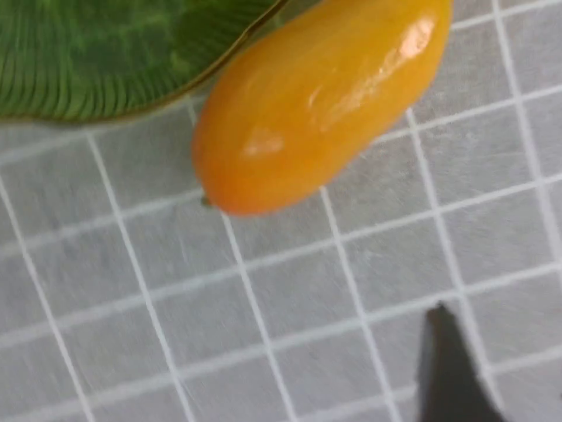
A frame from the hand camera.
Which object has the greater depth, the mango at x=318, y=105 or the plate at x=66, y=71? The plate.
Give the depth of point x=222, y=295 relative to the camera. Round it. Roughly 0.26 m.
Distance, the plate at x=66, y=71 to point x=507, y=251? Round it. Roughly 0.22 m.
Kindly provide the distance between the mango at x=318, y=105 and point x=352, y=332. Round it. Roughly 0.12 m.
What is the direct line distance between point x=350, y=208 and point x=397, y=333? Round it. Roughly 0.06 m.
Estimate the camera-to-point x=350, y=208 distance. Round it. Roughly 0.25 m.
